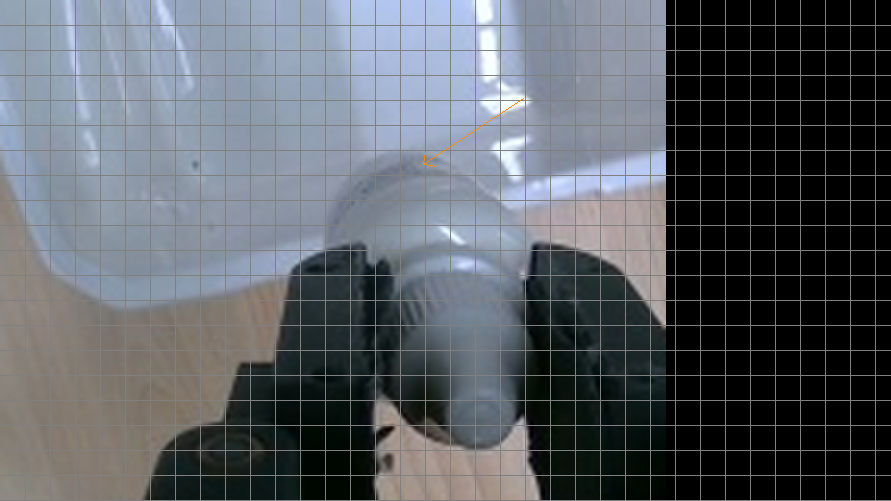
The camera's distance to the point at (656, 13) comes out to 0.269 m.
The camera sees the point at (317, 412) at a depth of 0.077 m.
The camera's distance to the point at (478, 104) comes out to 0.309 m.
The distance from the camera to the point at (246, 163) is 0.312 m.
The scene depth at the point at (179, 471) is 0.070 m.
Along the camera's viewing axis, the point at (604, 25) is 0.296 m out.
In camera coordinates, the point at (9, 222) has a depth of 0.318 m.
